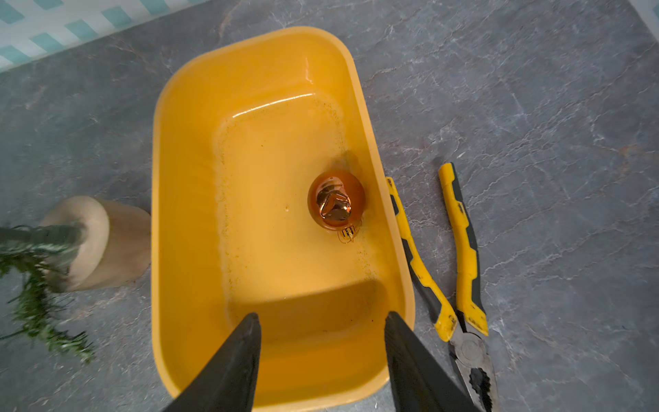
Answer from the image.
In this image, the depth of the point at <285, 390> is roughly 0.14 meters.
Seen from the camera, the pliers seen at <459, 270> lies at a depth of 0.18 meters.
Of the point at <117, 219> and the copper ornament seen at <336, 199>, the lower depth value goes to the copper ornament seen at <336, 199>.
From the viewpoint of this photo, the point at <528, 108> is 0.21 meters away.
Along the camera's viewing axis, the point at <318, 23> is 0.27 meters out.
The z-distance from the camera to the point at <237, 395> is 0.07 meters.
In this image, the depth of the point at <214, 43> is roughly 0.28 meters.
